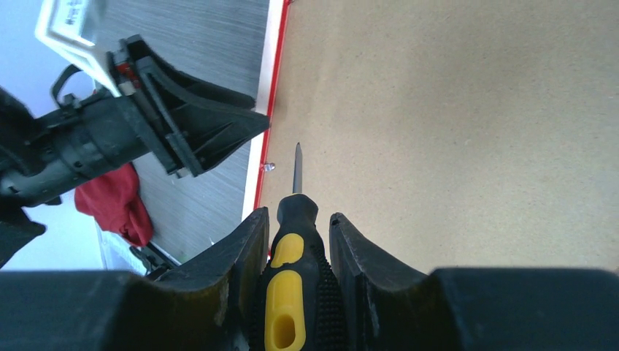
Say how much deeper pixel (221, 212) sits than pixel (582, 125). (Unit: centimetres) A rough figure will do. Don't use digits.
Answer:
twenty-six centimetres
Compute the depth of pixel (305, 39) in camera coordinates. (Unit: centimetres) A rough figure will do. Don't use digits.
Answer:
twenty-eight centimetres
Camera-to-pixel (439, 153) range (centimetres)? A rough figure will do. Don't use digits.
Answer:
twenty-five centimetres
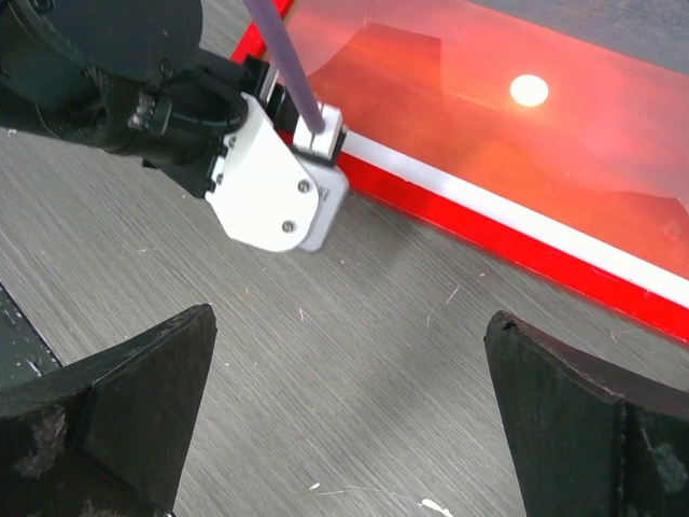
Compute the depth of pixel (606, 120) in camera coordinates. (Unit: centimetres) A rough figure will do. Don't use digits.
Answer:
thirty-three centimetres
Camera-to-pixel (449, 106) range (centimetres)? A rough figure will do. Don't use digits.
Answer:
thirty-six centimetres
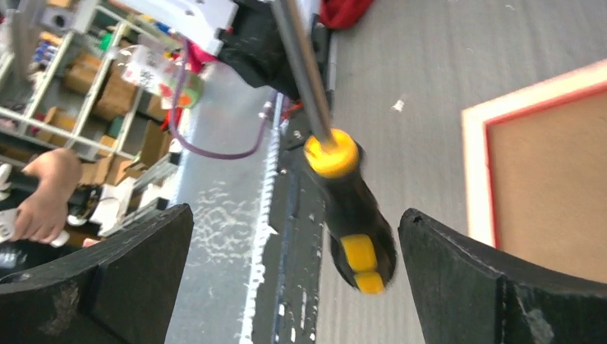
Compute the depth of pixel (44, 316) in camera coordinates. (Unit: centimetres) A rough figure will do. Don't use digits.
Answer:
six centimetres
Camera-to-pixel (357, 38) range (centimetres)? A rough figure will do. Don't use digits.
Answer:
forty-seven centimetres
